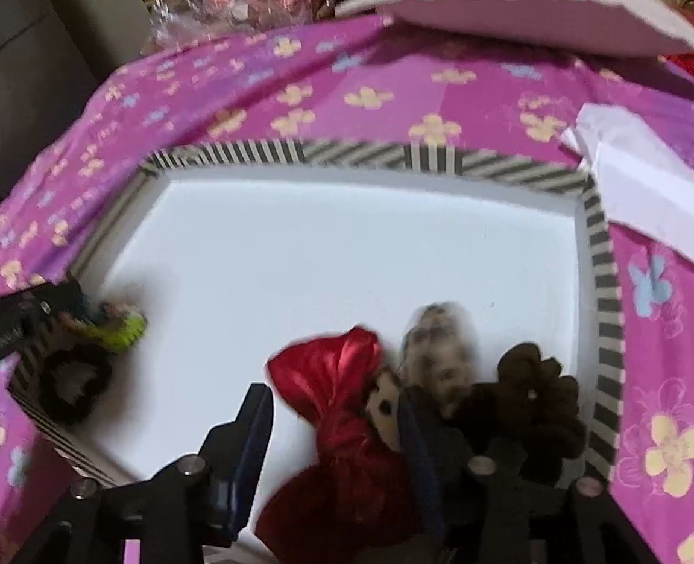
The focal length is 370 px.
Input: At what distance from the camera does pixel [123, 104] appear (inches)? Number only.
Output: 19.2
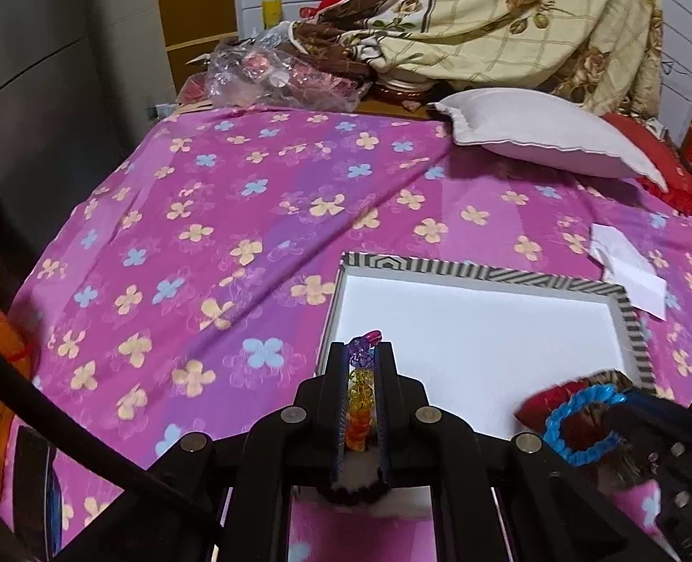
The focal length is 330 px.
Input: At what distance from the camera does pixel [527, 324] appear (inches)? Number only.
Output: 11.6
